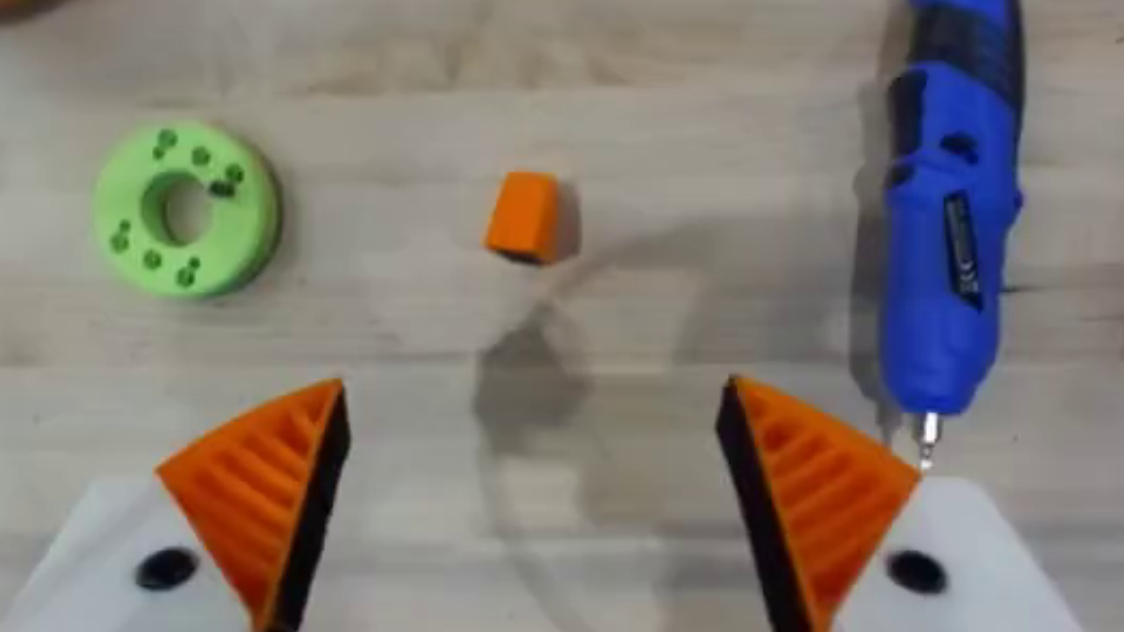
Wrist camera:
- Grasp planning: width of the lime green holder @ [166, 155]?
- 9.0 cm
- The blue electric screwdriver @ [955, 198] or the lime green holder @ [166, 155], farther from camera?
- the lime green holder
